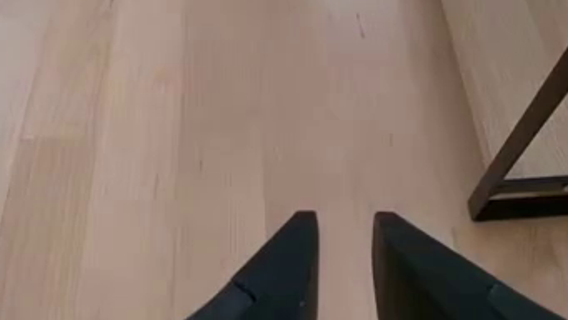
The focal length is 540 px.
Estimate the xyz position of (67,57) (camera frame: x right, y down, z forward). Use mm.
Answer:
(-138, -66, 347)

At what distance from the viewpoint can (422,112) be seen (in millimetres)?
306

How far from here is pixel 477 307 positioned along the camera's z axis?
67 millimetres

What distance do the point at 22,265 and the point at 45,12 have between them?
18.5cm

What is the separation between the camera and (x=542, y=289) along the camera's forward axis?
249 mm

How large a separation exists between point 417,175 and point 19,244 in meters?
0.209

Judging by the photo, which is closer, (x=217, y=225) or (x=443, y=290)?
(x=443, y=290)

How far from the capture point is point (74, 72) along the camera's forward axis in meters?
0.340

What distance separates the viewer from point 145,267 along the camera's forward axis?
0.878ft

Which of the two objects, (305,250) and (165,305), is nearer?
(305,250)

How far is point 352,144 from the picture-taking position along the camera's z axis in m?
0.298

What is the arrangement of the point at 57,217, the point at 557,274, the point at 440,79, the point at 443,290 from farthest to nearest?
the point at 440,79, the point at 57,217, the point at 557,274, the point at 443,290

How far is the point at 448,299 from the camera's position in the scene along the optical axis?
0.231 ft

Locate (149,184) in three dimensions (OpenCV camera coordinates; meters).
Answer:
(-0.072, 0.013, 0.293)

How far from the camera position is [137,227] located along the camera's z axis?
0.917 feet

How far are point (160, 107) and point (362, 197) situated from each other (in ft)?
0.429

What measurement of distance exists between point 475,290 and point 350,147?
0.746 ft

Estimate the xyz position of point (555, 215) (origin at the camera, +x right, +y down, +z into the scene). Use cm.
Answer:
(13.7, 2.8, 26.7)

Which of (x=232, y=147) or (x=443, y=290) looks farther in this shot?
(x=232, y=147)

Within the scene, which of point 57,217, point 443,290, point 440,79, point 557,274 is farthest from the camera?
point 440,79

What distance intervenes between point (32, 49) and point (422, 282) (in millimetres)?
343

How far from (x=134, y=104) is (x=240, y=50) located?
0.241ft

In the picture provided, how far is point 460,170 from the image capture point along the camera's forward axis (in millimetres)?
285
